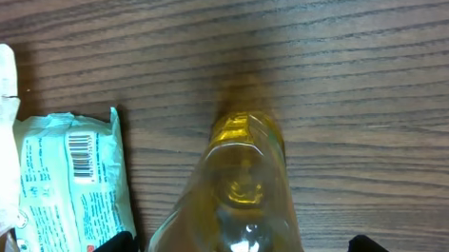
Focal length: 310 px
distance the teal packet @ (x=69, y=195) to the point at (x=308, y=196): 14.4 cm
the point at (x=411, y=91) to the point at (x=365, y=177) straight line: 5.8 cm
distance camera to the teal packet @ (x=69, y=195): 18.4 cm
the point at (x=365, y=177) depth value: 18.6 cm
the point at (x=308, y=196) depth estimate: 19.4 cm
